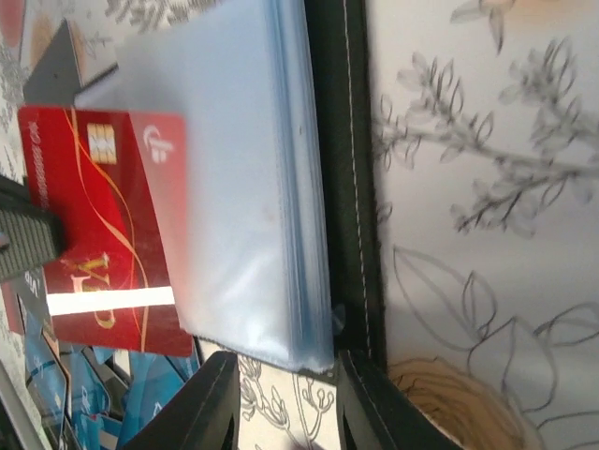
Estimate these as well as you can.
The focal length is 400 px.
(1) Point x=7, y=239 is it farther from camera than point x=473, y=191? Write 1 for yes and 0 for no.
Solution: 1
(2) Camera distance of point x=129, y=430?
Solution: 190 millimeters
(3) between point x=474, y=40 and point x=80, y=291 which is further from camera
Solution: Point x=80, y=291
